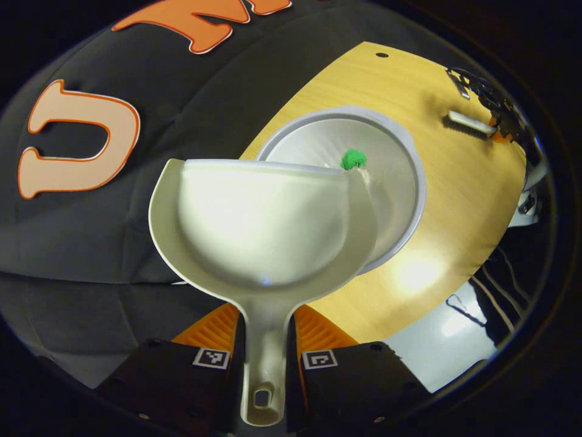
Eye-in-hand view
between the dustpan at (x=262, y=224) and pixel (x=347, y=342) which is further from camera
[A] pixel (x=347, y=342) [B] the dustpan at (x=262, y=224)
B
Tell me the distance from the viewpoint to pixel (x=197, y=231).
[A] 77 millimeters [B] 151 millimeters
B
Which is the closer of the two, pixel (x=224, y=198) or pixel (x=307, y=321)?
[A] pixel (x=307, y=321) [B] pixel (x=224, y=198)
A
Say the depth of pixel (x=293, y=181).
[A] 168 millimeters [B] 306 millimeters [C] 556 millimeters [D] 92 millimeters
A
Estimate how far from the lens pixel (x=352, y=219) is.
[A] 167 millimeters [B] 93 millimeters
A
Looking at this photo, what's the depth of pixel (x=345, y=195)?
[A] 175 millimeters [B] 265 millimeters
A
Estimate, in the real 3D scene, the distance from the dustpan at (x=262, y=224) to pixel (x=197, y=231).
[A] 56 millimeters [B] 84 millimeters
A
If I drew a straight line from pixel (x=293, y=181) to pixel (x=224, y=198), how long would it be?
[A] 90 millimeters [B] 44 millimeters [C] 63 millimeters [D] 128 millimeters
C
